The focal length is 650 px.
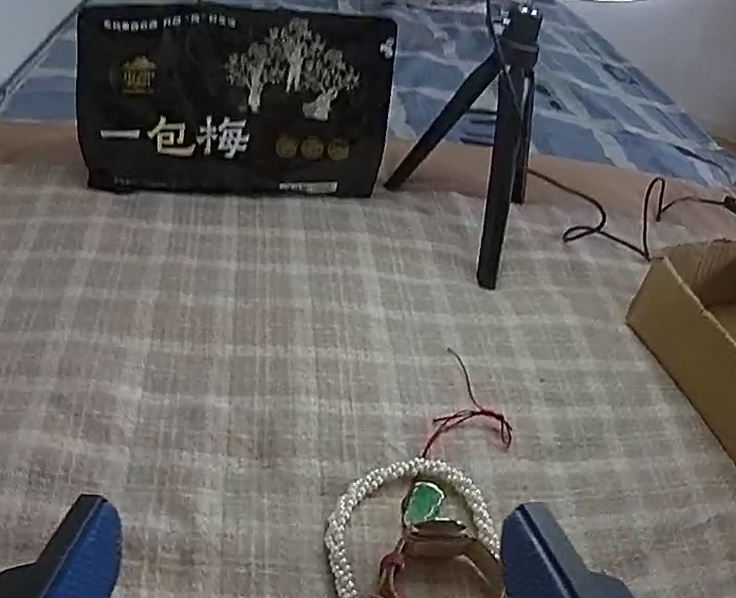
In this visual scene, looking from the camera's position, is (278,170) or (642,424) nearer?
(642,424)

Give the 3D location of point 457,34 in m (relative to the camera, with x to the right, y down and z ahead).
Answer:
(0.155, -0.440, 1.018)

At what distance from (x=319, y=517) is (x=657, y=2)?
72.15 inches

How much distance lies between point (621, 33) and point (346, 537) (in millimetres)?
1796

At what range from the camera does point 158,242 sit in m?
0.439

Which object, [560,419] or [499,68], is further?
[499,68]

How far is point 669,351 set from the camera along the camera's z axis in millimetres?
425

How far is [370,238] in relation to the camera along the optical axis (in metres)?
0.486

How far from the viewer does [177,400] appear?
13.32 inches

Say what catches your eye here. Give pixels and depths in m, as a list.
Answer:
- plaid blanket [113, 351]: 0.354 m
- brown watch [436, 591]: 0.282 m

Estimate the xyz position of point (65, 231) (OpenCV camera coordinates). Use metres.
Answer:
(-0.213, -0.050, 0.426)

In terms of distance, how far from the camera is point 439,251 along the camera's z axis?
0.490 meters

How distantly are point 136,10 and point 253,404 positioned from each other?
11.46 inches

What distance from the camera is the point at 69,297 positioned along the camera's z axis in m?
0.379

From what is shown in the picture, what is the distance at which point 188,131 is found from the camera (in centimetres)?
46.2

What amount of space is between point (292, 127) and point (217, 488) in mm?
286

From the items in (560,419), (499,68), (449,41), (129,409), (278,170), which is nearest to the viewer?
(129,409)

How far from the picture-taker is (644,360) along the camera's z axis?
17.23 inches
